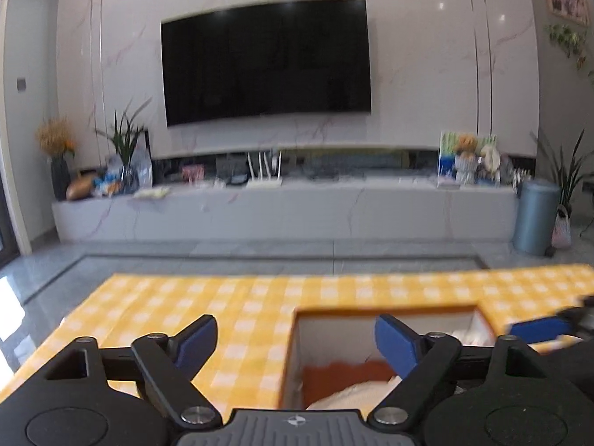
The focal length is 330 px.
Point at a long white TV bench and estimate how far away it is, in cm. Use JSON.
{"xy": [286, 212], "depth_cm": 178.8}
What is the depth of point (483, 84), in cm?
159.2
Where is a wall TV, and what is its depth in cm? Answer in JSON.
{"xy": [266, 58], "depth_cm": 160.1}
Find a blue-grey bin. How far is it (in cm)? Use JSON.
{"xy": [536, 216], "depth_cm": 142.8}
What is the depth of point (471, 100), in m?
1.65
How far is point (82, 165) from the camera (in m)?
2.06
